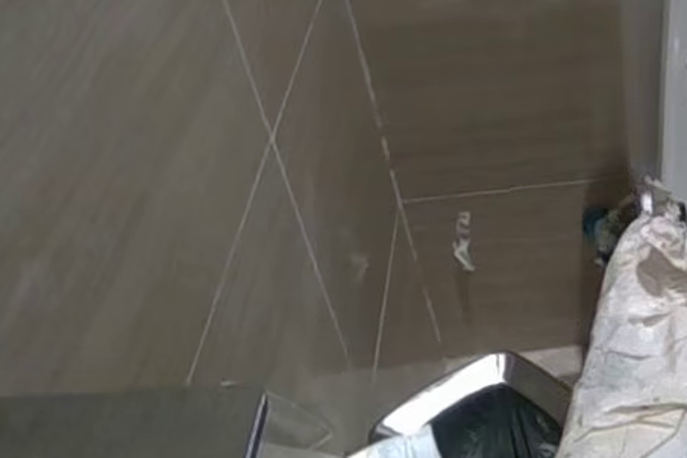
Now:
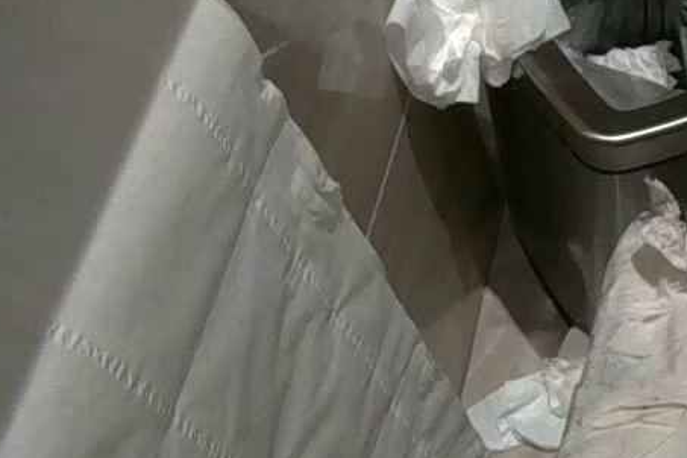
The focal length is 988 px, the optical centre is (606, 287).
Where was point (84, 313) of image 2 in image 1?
out of view
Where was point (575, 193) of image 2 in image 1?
out of view
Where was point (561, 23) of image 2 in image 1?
out of view
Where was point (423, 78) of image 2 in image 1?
out of view
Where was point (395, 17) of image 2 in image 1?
out of view
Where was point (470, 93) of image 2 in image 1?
out of view
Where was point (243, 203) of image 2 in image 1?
out of view
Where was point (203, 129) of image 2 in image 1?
out of view
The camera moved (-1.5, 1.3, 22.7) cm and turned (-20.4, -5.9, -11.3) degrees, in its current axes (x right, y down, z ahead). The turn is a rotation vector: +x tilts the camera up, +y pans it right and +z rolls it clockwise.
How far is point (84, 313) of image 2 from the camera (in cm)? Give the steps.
Match in image 1: out of view, so can't triangulate
Estimated depth ≈ 16.6 cm
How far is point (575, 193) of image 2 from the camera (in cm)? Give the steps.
Match in image 1: out of view, so can't triangulate
Estimated depth ≈ 63.6 cm
